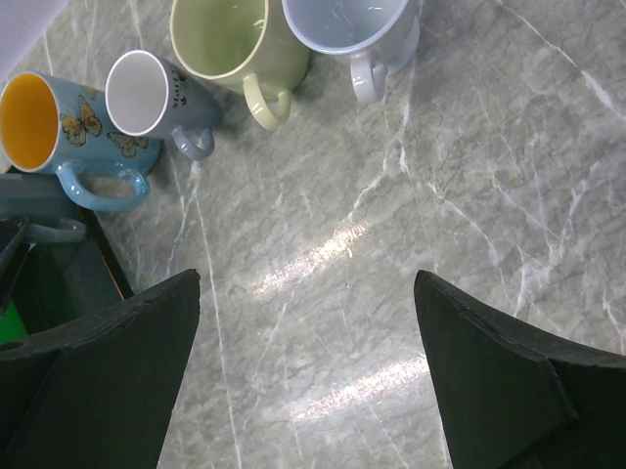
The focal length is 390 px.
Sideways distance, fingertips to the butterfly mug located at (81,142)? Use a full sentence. Seen from the wrist camera, the butterfly mug located at (81,142) is offset from the fingertips by 0.204 metres to the left.
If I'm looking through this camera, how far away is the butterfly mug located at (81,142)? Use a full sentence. The distance from the camera to the butterfly mug located at (81,142) is 0.331 metres.
